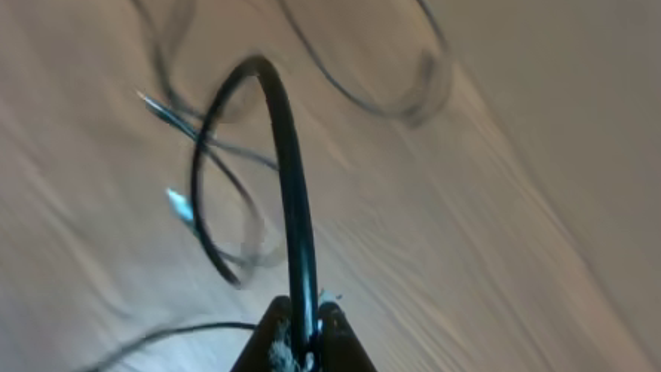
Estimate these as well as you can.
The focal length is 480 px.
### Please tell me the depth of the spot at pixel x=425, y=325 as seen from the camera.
57 cm.

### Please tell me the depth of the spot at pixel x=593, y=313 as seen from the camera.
70 cm.

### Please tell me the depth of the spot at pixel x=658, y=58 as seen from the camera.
51 cm.

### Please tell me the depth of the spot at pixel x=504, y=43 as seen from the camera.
63 cm.

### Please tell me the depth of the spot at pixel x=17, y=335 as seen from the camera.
39 cm.

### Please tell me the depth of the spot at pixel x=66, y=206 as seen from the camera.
43 cm.

